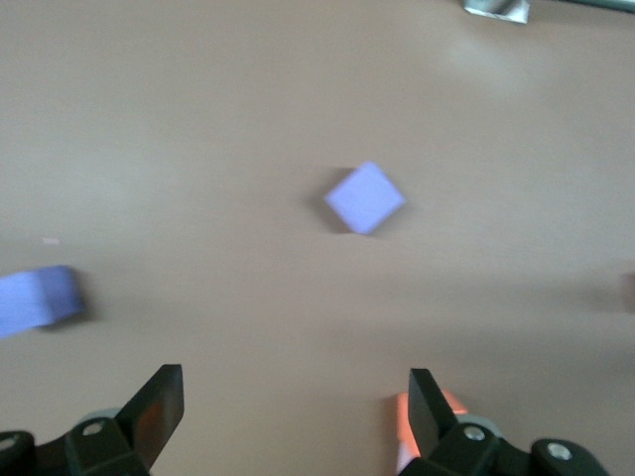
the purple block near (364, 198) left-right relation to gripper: right
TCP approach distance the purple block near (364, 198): 275 millimeters
